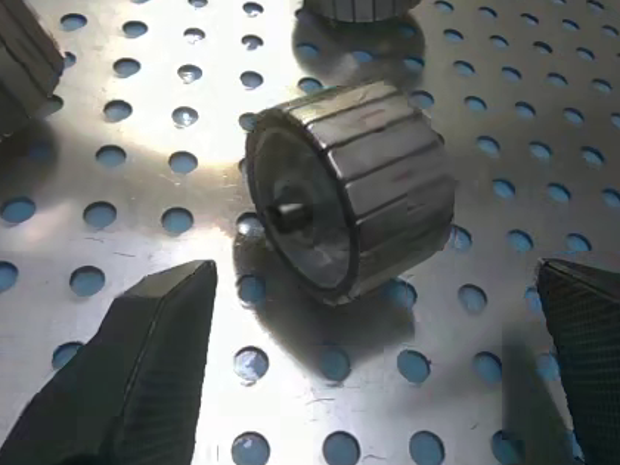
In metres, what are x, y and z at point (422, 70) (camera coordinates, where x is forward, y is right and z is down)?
(0.157, 0.031, -0.044)

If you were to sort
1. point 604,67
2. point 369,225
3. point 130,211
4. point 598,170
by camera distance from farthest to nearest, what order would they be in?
1. point 604,67
2. point 598,170
3. point 130,211
4. point 369,225

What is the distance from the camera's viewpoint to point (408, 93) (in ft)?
0.494

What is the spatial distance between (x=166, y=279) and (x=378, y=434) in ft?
0.144

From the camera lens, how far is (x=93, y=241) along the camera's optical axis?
11.1cm

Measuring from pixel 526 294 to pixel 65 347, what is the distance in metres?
0.090

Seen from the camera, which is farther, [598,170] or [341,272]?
[598,170]

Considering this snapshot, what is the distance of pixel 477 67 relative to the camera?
6.39 inches

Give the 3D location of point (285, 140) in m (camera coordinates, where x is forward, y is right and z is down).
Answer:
(0.100, -0.004, -0.016)

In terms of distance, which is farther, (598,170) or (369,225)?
(598,170)

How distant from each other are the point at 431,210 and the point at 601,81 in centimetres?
10.9

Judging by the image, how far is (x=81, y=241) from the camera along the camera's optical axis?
4.34 inches

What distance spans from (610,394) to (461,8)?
134 millimetres

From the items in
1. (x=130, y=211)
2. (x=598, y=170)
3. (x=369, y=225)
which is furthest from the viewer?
(x=598, y=170)

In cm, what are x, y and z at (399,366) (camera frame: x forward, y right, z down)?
(10.5, 1.6, 2.5)

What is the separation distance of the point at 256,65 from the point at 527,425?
0.341 ft

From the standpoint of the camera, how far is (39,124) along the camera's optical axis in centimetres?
12.5

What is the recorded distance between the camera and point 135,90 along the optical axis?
0.444 ft

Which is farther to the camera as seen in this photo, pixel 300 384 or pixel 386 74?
pixel 386 74

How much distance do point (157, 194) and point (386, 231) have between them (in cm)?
5.2

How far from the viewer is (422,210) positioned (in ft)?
0.314

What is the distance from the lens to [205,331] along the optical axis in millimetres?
99

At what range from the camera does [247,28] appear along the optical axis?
0.155 meters
